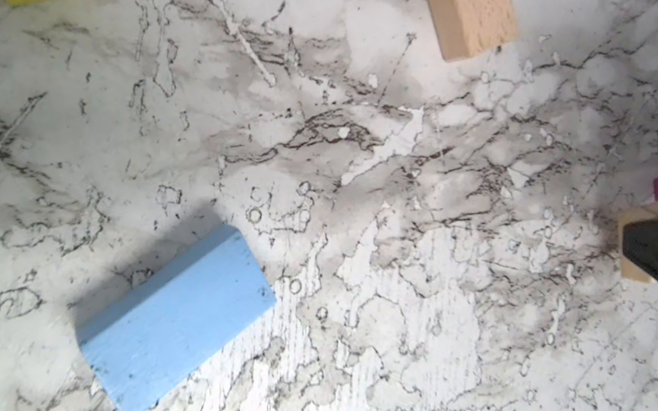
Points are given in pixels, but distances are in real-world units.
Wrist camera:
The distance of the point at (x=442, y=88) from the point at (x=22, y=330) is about 7 inches.
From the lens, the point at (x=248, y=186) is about 7 inches away.
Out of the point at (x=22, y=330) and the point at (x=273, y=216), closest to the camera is the point at (x=22, y=330).
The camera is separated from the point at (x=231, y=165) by 7 inches.
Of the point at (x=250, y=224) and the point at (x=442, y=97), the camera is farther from the point at (x=442, y=97).
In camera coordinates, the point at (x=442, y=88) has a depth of 9 inches.
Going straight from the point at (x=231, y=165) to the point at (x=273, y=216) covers 1 inch.
